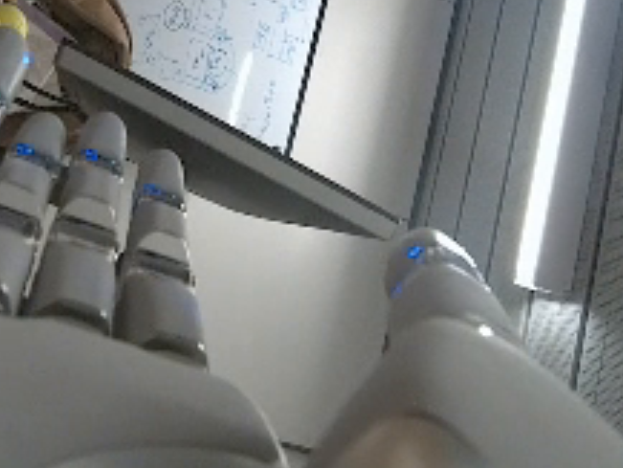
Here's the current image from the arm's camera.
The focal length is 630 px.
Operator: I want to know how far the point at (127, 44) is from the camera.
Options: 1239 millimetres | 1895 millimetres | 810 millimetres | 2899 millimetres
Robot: 1239 millimetres
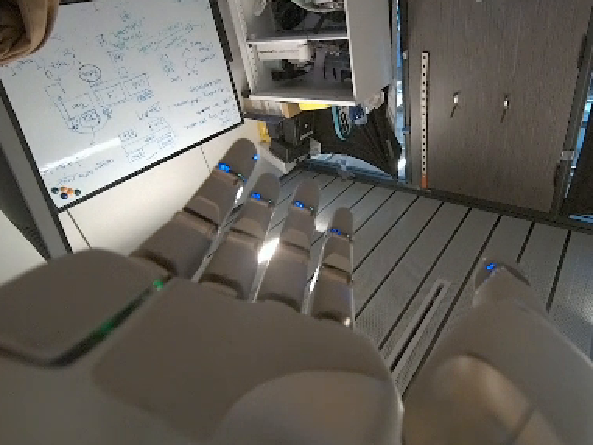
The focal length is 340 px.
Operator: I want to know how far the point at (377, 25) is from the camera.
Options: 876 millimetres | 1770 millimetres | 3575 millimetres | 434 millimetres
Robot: 1770 millimetres
